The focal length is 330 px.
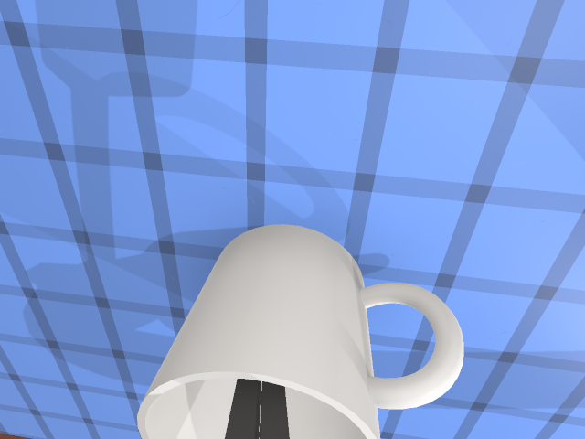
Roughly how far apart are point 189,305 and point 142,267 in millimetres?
38

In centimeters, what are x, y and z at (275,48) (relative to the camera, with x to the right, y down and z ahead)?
(-0.7, -6.8, 13.1)

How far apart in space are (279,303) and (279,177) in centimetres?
6.3

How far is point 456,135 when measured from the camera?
0.14 meters

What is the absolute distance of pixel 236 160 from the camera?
0.16 metres

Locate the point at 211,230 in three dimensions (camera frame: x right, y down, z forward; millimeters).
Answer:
(-44, 6, 179)

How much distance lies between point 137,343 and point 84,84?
17.5 centimetres

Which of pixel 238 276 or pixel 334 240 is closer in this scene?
pixel 238 276

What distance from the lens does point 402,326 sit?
0.645 ft

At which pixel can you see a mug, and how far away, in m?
(292, 338), 0.109 m

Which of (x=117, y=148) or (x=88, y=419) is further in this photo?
(x=88, y=419)

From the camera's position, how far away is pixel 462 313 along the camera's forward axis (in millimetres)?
186

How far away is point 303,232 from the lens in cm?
16.6

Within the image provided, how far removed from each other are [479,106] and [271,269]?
0.11 meters

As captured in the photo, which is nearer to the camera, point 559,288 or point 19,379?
point 559,288

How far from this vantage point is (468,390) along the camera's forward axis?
218 millimetres

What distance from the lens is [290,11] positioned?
4.90 inches

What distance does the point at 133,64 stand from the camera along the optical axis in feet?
0.46
